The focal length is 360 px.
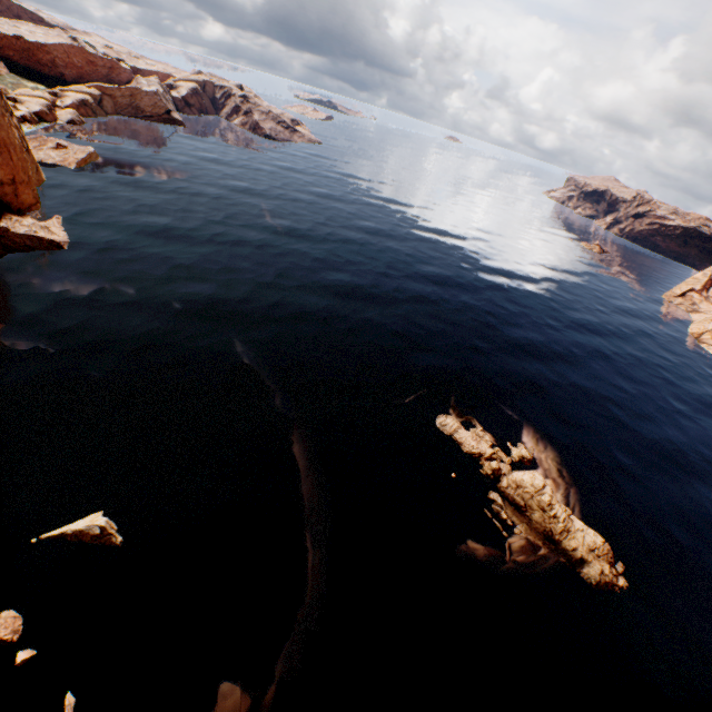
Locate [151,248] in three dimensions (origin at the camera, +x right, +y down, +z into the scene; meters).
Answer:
(-26.50, -13.94, 46.22)

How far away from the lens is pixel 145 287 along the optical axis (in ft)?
129

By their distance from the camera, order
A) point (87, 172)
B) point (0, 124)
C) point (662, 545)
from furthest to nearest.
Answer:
point (87, 172), point (0, 124), point (662, 545)

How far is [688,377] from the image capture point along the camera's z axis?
55.9 m

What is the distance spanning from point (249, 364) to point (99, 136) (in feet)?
260

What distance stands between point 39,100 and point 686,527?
126 metres

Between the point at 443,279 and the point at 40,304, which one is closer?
the point at 40,304

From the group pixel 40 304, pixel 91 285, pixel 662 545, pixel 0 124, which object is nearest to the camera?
pixel 662 545

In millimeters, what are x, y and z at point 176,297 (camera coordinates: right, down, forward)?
(-19856, -6455, 39344)

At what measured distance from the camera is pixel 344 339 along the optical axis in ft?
135

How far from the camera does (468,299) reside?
5834 centimetres

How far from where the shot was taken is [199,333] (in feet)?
118

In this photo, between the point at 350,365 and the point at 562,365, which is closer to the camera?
the point at 350,365

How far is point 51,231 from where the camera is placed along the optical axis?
42406 mm

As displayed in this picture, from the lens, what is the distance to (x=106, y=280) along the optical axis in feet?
127

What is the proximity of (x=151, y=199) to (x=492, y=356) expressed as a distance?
58.3 meters

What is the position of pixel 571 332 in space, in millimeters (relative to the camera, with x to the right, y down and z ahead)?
(35355, -3928, 58469)

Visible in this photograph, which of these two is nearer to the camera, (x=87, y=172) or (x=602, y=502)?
(x=602, y=502)

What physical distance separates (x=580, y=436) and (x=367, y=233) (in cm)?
5183

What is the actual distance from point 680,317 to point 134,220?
108 meters

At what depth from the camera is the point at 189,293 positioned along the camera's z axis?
40.6 meters

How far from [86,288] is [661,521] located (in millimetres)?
59285

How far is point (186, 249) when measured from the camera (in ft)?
158
